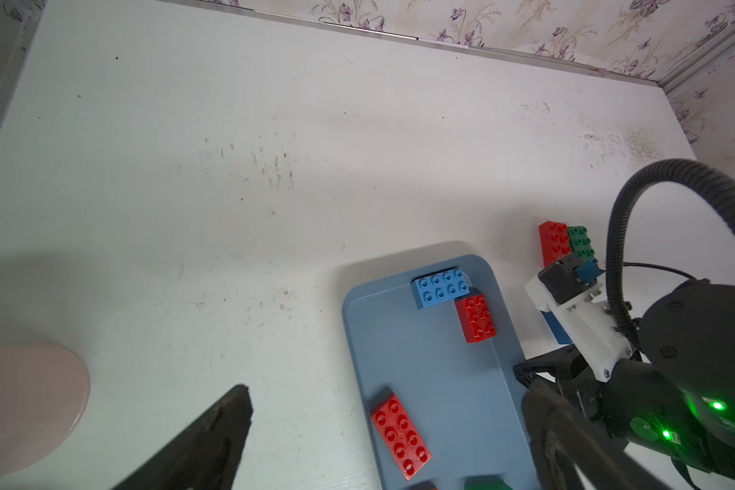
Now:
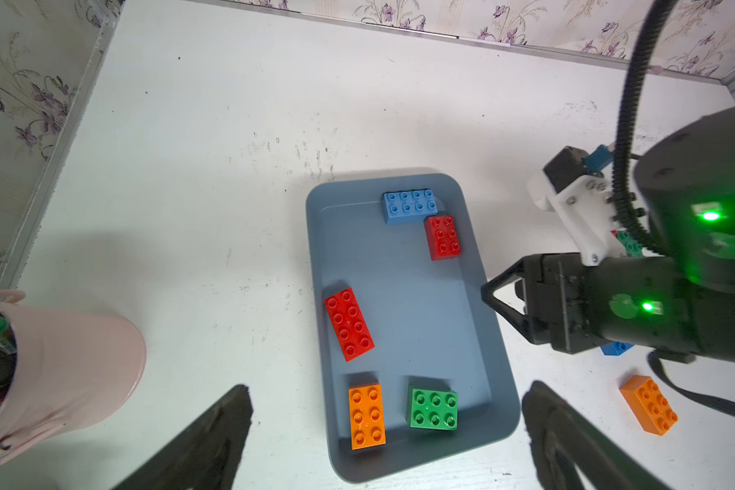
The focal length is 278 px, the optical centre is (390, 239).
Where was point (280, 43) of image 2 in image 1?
[232, 42]
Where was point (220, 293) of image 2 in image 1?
[173, 312]
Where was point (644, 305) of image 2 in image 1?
moved
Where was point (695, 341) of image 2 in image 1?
moved
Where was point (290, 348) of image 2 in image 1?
[252, 364]
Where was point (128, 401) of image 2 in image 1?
[71, 436]
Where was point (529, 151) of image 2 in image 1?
[487, 152]
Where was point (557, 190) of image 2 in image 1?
moved
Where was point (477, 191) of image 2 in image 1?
[439, 193]
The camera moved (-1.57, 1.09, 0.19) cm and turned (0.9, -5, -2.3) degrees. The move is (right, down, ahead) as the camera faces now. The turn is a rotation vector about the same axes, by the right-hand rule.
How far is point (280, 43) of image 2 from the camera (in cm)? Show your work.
In image 1: (232, 42)
Lens distortion: small, but non-square pixels can throw off triangulation
Estimated depth ≈ 42.6 cm
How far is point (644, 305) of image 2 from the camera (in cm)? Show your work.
In image 1: it moved, so can't triangulate
Estimated depth ≈ 16.5 cm
